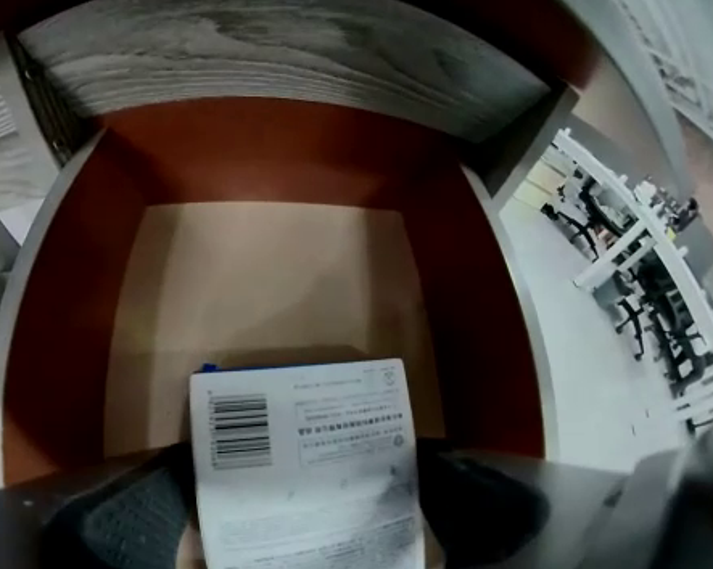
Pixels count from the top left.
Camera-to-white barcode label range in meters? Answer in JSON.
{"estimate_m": 0.069}
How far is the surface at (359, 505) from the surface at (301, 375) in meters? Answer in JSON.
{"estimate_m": 0.063}
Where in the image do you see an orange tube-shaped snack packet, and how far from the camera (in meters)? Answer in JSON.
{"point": null, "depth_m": null}
